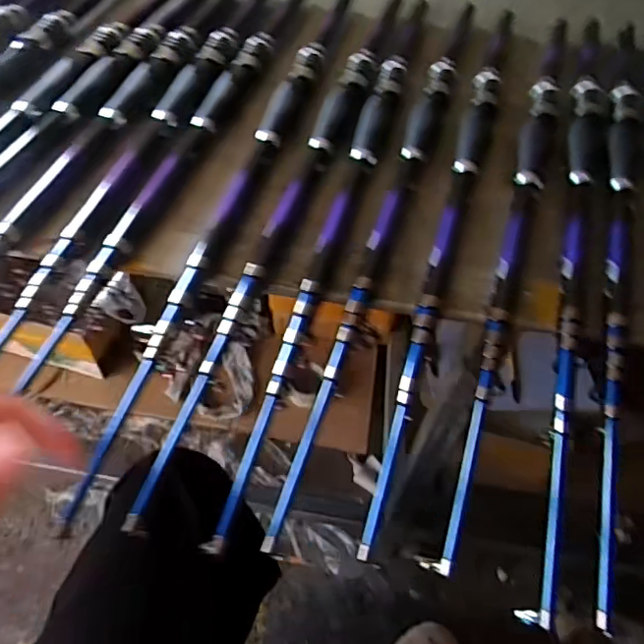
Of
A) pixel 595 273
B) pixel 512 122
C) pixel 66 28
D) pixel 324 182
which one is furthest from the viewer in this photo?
pixel 66 28

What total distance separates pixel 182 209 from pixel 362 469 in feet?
2.490

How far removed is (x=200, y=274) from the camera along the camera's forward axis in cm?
41.4

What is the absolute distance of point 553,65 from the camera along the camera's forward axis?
61.5 cm

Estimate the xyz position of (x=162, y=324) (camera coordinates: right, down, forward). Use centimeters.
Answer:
(-11.2, 0.2, 38.3)

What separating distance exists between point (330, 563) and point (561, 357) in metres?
0.763

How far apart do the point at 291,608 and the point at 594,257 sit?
804mm

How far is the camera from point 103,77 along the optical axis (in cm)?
54.4

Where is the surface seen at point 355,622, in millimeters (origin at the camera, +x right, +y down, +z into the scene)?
(55, 502, 933)

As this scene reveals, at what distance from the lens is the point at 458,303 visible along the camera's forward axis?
1.450ft

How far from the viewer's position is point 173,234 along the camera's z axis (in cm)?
45.1

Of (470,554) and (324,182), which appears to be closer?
(324,182)

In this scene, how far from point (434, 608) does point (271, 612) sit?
284mm

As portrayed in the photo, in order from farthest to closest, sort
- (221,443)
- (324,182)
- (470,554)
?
1. (221,443)
2. (470,554)
3. (324,182)

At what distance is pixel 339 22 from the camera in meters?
0.675

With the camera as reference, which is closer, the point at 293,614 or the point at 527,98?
the point at 527,98

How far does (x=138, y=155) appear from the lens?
487 millimetres

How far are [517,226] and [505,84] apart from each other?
23.2cm

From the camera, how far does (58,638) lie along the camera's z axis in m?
0.469

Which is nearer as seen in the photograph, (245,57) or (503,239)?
(503,239)

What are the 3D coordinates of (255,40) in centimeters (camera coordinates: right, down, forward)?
(-7.5, -31.4, 60.2)

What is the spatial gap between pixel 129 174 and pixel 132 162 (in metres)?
0.017

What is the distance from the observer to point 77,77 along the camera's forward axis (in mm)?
539
